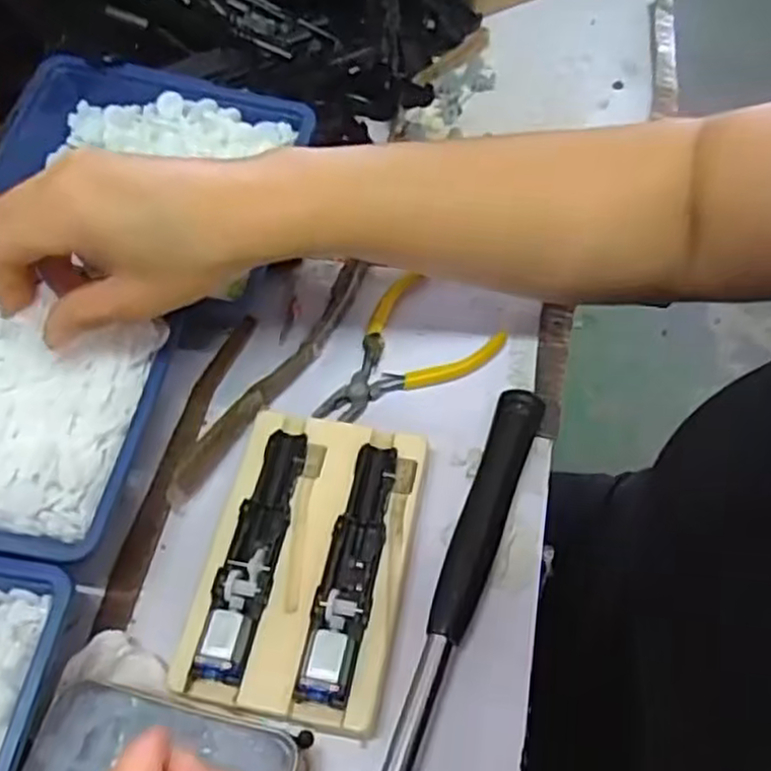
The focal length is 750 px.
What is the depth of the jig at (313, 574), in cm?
34.5
